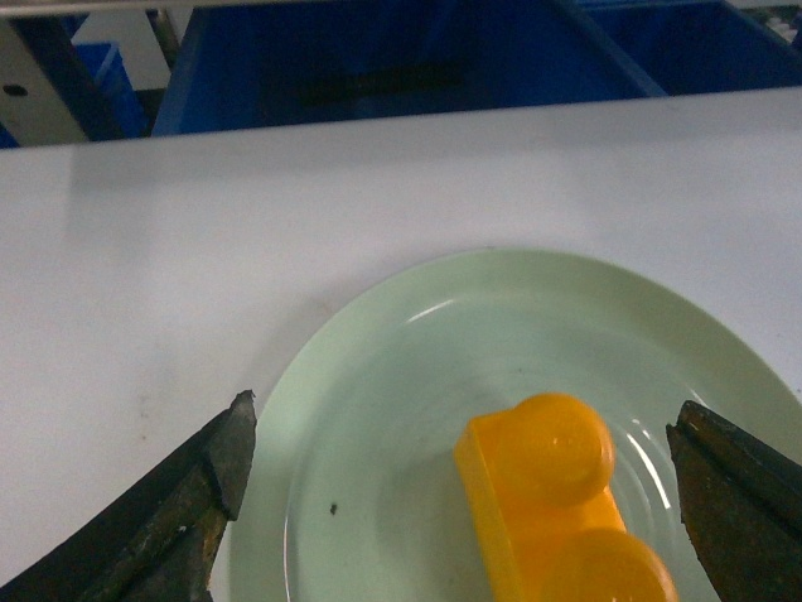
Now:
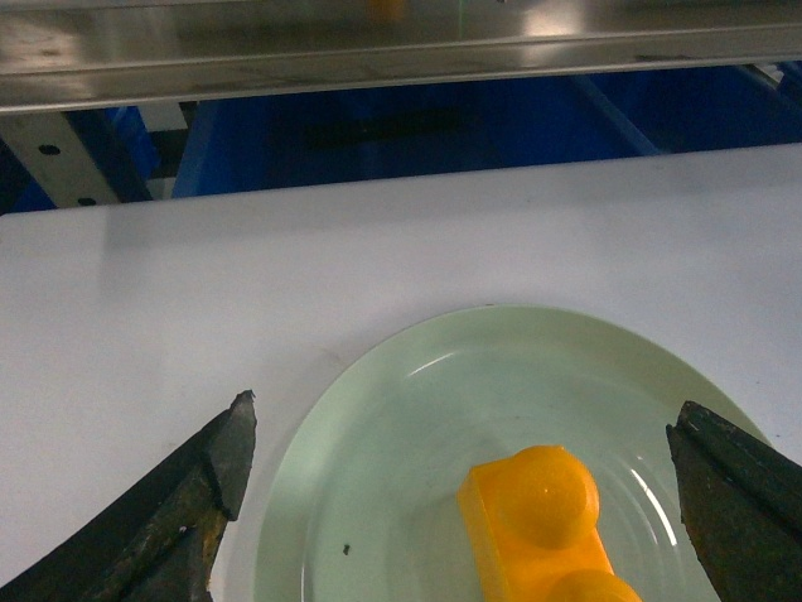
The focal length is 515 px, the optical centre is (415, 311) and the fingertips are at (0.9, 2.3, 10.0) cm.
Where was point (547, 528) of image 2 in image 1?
[556, 483]
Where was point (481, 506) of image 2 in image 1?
[481, 461]
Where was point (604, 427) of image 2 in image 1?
[613, 379]
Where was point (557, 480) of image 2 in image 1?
[568, 429]
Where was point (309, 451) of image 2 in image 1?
[293, 405]
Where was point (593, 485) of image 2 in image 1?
[606, 435]
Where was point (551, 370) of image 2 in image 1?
[556, 319]
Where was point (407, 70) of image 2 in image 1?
out of view
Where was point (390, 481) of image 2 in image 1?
[381, 436]
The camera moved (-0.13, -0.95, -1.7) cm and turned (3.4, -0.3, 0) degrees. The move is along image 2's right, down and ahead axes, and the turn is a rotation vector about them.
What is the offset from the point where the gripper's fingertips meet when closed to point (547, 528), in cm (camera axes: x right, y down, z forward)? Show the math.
In image 1: (556, 483)
Lens distortion: small
With the camera's turn undone = (556, 483) rotated by (-3.4, 0.3, 0) degrees = (562, 518)
Shift in x = 562 - 547 = 15 px
Pixels from centre = 562 - 415 = 147 px
Depth = (focal length * move right - pixels from centre * move ahead) / shift = (515 * (-0.13) - 147 * (-1.7)) / 15 = (-66.95 - (-249.9)) / 15 = 182.95 / 15 = 12.2 cm
Right of the camera = (x - centre x) * depth / focal length = (547 - 415) * 12.2 / 515 = 3.1 cm
Down from the camera = (y - centre y) * depth / focal length = (528 - 311) * 12.2 / 515 = 5.1 cm
From the fingertips = (right, down, depth) - fingertips = (3.1, 5.1, 12.2) - (0.9, 2.3, 10.0) = (2.2, 2.8, 2.2) cm
If I closed now, would that point be between the fingertips? no
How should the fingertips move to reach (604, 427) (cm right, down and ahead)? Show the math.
In image 1: (613, 379)
Lens distortion: small
With the camera's turn undone = (613, 379) rotated by (-3.4, 0.3, 0) degrees = (618, 411)
Shift in y = 411 - 427 = -16 px
Pixels from centre = 411 - 311 = 100 px
Depth = (focal length * move down - pixels from centre * move ahead) / shift = (515 * (-0.95) - 100 * (-1.7)) / (-16) = (-489.25 - (-170)) / (-16) = -319.25 / (-16) = 20.0 cm
Right of the camera = (x - centre x) * depth / focal length = (604 - 415) * 20.0 / 515 = 7.3 cm
Down from the camera = (y - centre y) * depth / focal length = (427 - 311) * 20.0 / 515 = 4.5 cm
From the fingertips = (right, down, depth) - fingertips = (7.3, 4.5, 20.0) - (0.9, 2.3, 10.0) = (6.4, 2.2, 10.0) cm
If I closed now, would that point be between the fingertips? no
